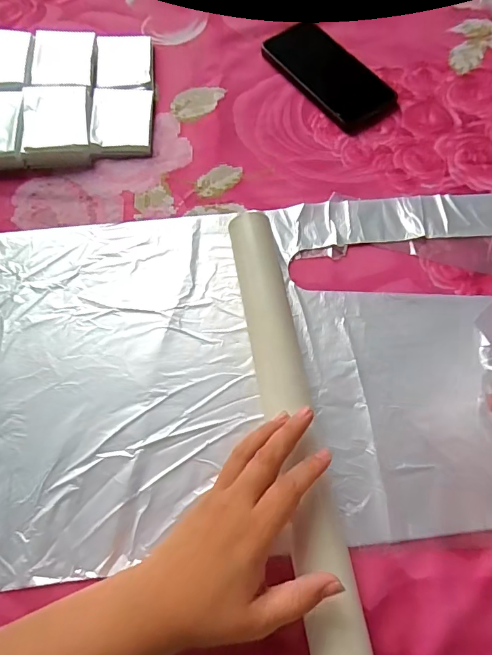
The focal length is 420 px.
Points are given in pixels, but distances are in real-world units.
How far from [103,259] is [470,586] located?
399mm

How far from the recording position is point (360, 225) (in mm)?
406

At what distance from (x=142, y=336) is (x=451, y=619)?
0.314 metres

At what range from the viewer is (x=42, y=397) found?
1.132 feet

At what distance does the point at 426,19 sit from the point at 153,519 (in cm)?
62.6

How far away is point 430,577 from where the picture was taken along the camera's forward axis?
11.74 inches

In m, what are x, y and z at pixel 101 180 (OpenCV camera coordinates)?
(-0.148, -0.151, 0.427)

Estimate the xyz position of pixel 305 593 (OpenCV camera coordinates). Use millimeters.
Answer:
(34, 152, 238)

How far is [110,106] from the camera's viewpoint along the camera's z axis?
1.449ft

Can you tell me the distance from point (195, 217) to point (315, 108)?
192 millimetres

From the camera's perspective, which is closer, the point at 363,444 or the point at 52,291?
the point at 363,444

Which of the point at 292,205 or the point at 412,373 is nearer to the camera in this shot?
the point at 412,373

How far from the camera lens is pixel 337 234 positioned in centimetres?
40.3

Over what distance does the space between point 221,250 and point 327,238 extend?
10.3 cm

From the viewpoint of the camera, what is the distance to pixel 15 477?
0.328 m

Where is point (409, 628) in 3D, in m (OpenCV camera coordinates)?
(0.113, 0.208, 0.288)

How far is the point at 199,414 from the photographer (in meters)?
0.347

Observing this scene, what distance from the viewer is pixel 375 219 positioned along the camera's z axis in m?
0.408

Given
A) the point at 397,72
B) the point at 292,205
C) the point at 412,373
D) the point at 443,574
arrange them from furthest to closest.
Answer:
the point at 397,72 → the point at 292,205 → the point at 412,373 → the point at 443,574

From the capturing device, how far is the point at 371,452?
331 mm

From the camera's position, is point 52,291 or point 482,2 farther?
point 482,2

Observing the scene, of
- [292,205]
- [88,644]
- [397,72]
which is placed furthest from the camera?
[397,72]

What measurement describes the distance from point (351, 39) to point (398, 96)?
0.094m
